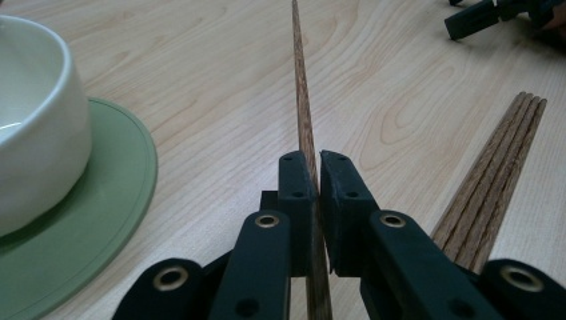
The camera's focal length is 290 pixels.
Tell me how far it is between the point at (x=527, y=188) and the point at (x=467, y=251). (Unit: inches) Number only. 2.8
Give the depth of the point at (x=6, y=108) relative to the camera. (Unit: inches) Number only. 6.6
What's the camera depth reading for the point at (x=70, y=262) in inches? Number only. 5.5
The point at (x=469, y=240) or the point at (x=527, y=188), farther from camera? point at (x=527, y=188)
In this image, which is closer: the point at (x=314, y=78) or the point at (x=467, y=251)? point at (x=467, y=251)
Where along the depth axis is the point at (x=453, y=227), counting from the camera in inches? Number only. 6.4
